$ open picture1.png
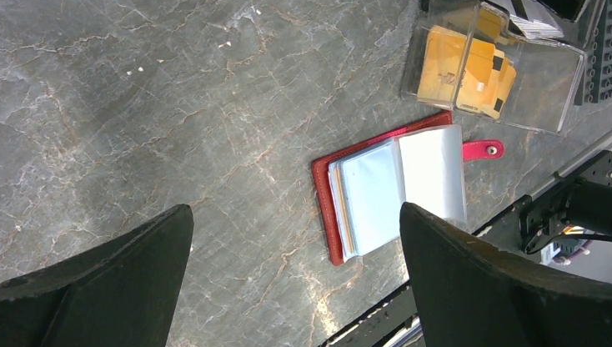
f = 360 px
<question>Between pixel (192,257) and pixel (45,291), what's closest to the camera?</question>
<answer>That would be pixel (45,291).</answer>
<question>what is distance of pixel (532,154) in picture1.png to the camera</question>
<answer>About 446 mm from the camera.</answer>
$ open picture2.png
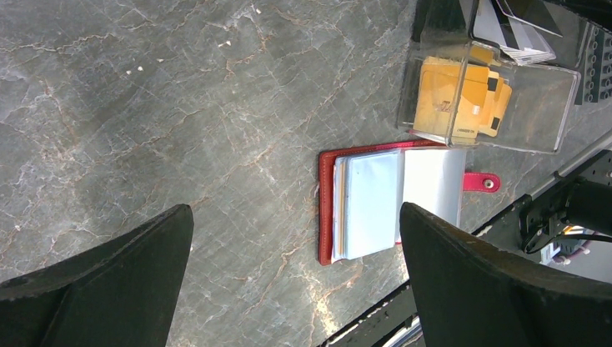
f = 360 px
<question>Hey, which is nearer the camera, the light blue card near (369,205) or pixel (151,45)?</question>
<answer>Closer: pixel (151,45)</answer>
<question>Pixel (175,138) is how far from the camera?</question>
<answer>Pixel (175,138) sits about 245 mm away.</answer>
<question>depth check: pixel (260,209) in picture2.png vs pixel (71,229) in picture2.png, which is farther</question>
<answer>Pixel (260,209) in picture2.png is deeper.</answer>
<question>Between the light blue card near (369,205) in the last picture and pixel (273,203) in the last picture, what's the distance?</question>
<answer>Straight line: 86 mm.</answer>
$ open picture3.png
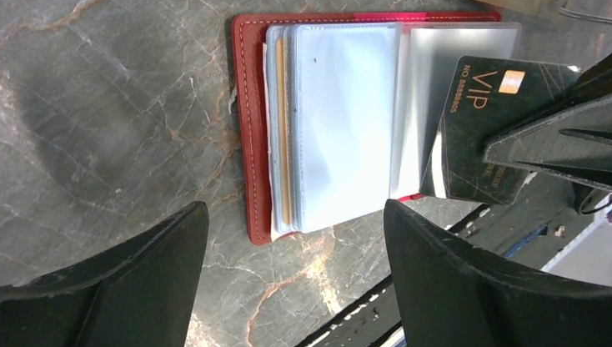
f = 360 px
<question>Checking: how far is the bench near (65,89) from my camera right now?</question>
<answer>It's about 121 mm away.</answer>
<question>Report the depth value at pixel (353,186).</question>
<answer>Roughly 179 mm.</answer>
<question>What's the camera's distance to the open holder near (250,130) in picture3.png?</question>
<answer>Around 153 mm.</answer>
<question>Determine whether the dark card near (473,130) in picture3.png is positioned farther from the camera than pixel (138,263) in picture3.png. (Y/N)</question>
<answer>Y</answer>
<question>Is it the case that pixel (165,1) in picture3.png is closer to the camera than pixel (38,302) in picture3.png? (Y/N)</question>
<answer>N</answer>
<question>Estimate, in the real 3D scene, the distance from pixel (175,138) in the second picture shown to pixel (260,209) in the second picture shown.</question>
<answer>It comes to 87 mm.</answer>
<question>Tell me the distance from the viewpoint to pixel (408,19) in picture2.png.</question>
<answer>Around 311 mm.</answer>
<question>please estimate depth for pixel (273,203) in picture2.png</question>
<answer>The camera is 293 mm from pixel (273,203) in picture2.png.</answer>
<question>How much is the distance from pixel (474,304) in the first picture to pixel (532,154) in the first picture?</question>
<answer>Straight line: 434 mm.</answer>
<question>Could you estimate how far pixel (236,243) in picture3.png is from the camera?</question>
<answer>It's 175 mm away.</answer>
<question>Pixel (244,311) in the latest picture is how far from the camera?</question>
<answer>The camera is 191 mm from pixel (244,311) in the latest picture.</answer>
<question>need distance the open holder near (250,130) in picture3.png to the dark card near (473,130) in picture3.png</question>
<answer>About 118 mm apart.</answer>
